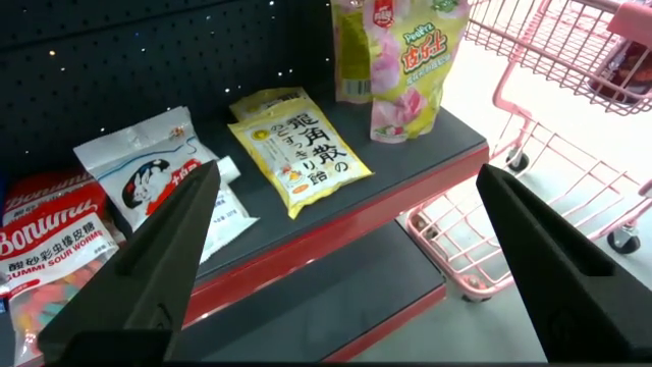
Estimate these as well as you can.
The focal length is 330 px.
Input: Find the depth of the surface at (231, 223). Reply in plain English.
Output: Estimated at 39.3 cm.
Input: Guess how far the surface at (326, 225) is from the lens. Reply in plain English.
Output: Maybe 42.3 cm.
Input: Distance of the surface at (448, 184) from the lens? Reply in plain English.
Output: That's 51.3 cm.
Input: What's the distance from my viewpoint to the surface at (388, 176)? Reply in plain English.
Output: About 47.1 cm.
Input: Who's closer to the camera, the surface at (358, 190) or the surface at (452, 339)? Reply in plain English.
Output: The surface at (358, 190) is in front.
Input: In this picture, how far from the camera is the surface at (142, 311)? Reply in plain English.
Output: About 7.1 cm.
